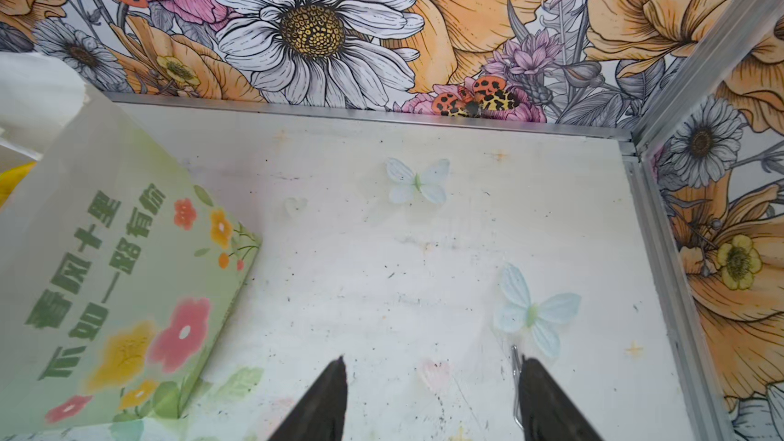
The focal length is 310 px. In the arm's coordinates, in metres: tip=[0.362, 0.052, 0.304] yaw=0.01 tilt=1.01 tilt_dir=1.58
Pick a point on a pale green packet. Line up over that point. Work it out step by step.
Pale green packet: at (127, 259)
Going straight down, the gripper lands at: (430, 392)
Offset right in the image ~ -0.232 m
Offset up in the image ~ 0.083 m
Image right, in the arm's axes = (cos(yaw), sin(yaw)) = (cos(0.01), sin(0.01)) = (1.000, 0.010)
Image up, in the arm's axes = (-sin(yaw), cos(yaw)) = (-0.010, 1.000)
Move = offset right * image right + offset up * image up = -0.232 * (1.000, 0.010) + 0.083 * (-0.010, 1.000) = (-0.233, 0.081) m
Goal = tip + move = (0.362, 0.052) + (-0.233, 0.081) = (0.129, 0.133) m
Length of the move = sqrt((-0.233)**2 + 0.081**2) = 0.247 m
Lined up before moving (within 0.02 m)? 0.247 >= 0.02, so no
